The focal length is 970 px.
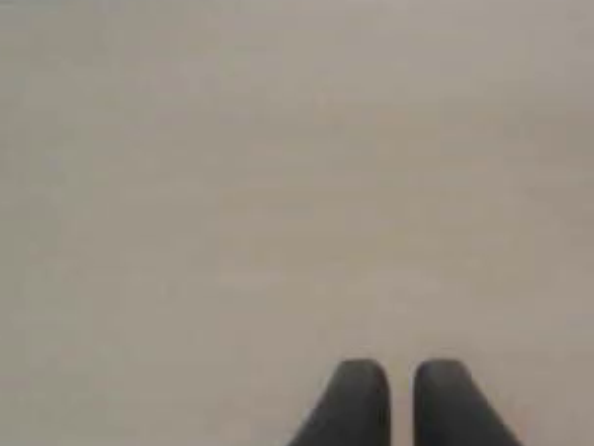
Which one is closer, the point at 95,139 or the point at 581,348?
the point at 581,348

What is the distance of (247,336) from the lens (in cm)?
36.7

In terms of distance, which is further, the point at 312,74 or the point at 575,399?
the point at 312,74

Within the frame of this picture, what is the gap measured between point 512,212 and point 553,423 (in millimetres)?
114

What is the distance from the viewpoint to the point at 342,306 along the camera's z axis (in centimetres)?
37.2

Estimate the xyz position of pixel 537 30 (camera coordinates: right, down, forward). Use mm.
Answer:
(132, -106, 521)

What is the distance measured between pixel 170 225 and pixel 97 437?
0.12 meters

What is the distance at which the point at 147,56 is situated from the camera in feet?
1.85

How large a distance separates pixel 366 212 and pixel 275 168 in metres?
0.06

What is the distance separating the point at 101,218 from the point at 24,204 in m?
0.04

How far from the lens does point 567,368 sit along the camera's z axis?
1.068ft

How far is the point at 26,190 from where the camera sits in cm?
47.1

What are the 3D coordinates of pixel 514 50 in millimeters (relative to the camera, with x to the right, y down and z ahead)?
(115, -92, 506)

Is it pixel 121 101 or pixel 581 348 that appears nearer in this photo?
pixel 581 348

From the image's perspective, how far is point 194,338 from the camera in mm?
372

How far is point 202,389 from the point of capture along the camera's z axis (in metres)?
0.35

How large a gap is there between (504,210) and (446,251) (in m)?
0.04

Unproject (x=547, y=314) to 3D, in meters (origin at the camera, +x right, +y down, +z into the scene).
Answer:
(0.091, 0.034, 0.347)

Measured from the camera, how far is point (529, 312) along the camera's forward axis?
0.35 metres

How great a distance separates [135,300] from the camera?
1.293ft

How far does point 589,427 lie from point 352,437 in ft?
0.76
